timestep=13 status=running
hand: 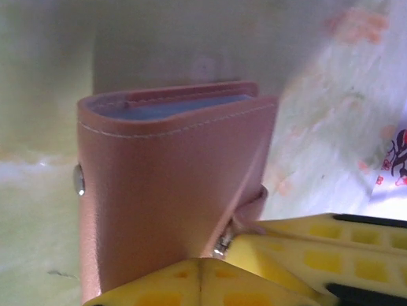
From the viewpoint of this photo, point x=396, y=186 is 572 mm away.
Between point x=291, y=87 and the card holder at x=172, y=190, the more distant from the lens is point x=291, y=87.
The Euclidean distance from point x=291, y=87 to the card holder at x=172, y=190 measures 101 mm.
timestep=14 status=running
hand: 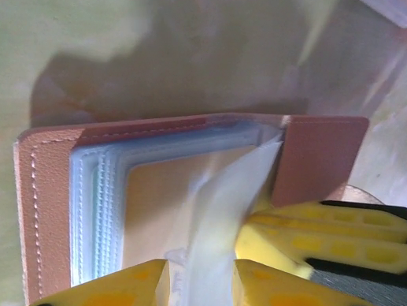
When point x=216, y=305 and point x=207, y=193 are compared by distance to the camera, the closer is point x=207, y=193.
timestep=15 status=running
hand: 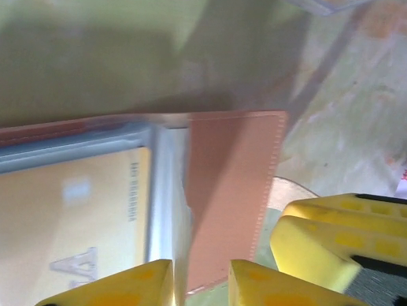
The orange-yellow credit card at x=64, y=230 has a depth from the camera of 99 mm.
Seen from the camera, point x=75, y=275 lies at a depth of 109 mm.
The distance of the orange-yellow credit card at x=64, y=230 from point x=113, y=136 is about 35 mm.
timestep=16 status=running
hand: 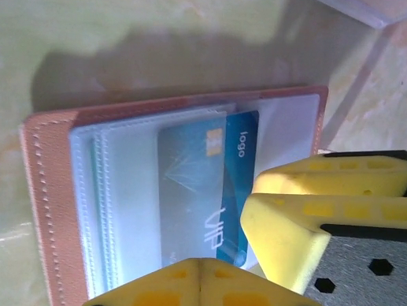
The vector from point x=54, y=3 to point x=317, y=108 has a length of 137 mm.
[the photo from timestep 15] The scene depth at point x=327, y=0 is 182 mm.
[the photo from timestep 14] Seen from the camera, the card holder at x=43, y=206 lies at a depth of 79 mm.
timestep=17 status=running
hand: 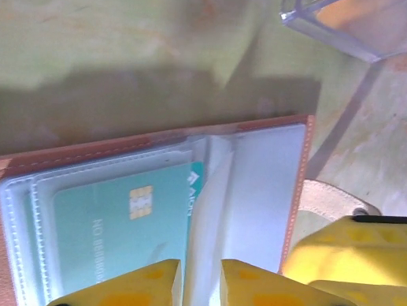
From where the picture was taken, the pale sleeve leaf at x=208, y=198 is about 129 mm away.
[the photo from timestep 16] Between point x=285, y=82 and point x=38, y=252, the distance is 137 mm.
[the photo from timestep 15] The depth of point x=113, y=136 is 101 mm.
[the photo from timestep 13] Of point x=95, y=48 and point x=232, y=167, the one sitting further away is point x=232, y=167.
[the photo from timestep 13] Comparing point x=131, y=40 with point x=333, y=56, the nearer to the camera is point x=131, y=40.
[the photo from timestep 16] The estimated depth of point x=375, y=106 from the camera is 252 mm.
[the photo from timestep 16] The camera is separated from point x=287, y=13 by 149 mm.
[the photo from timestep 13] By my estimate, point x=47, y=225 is 73 mm from the camera.
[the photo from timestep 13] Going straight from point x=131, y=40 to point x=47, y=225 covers 49 mm.
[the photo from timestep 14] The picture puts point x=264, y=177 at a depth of 131 mm.
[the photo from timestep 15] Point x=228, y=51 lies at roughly 142 mm from the camera.
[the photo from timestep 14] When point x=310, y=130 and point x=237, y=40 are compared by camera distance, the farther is point x=310, y=130.
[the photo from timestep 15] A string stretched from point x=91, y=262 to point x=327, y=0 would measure 186 mm.
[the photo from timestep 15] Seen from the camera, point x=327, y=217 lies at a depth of 137 mm.
